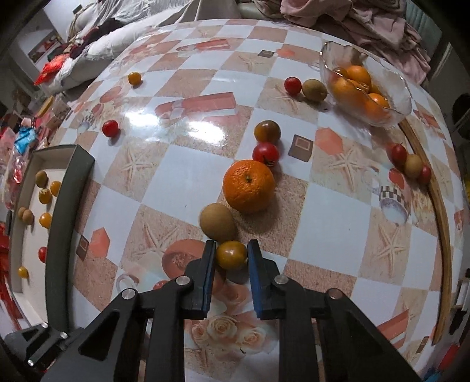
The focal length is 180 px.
- depth of the yellow-brown tomato at <231, 255>: 112 millimetres
- the round brown fruit at <218, 221> width (real): 24 millimetres
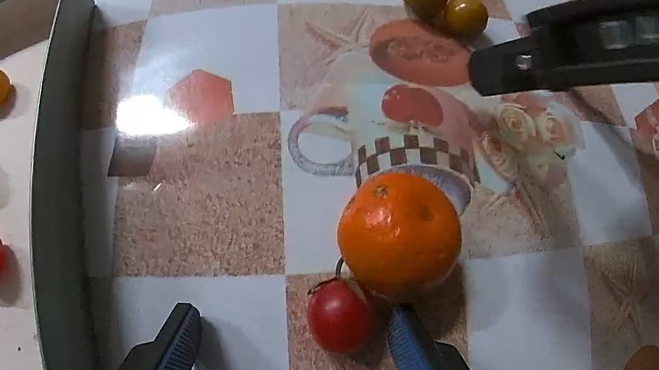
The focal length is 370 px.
- depth of the red tomato at <340, 318>: 106 millimetres
- the big orange at <400, 234> width (real): 36 millimetres
